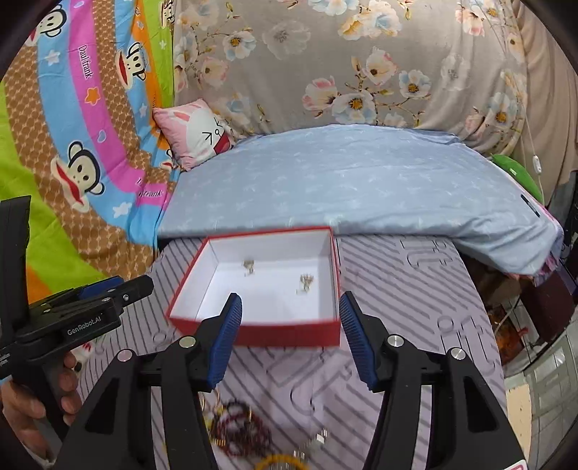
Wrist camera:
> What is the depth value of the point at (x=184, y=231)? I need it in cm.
50.4
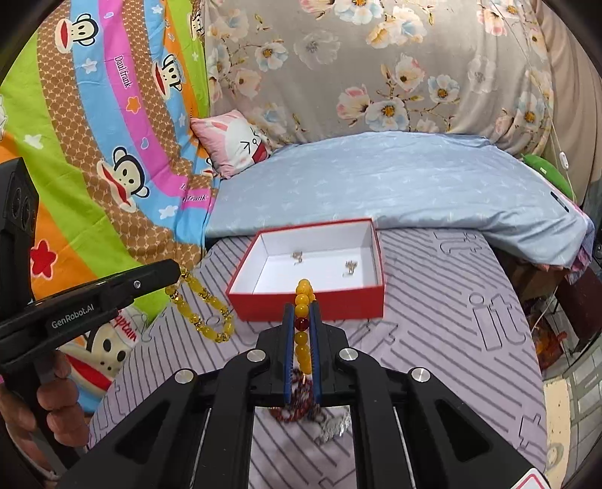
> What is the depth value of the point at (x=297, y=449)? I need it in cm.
19.2
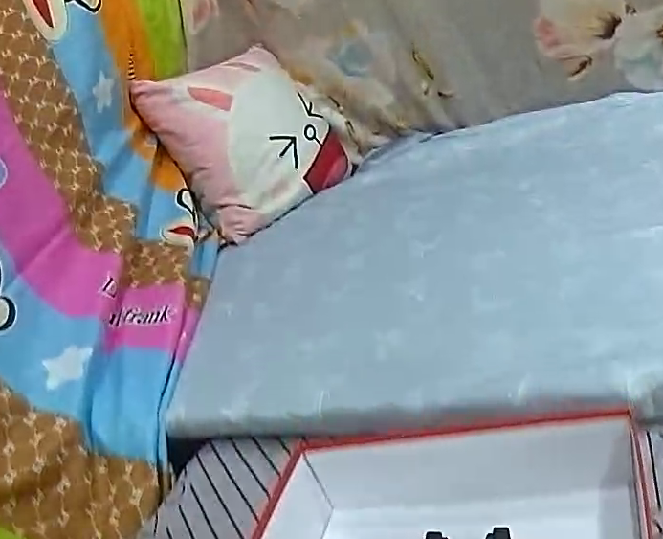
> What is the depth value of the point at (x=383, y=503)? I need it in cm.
40.1
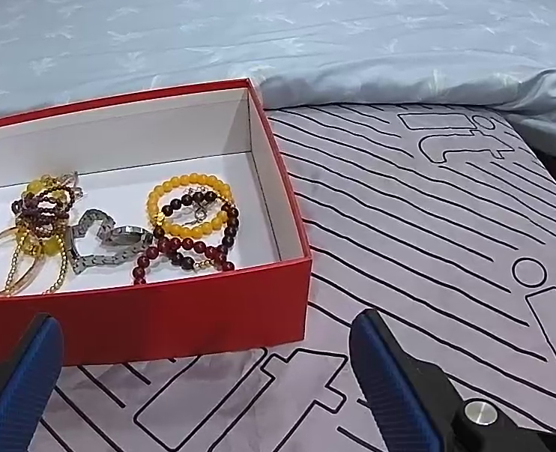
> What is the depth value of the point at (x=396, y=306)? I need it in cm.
26.5
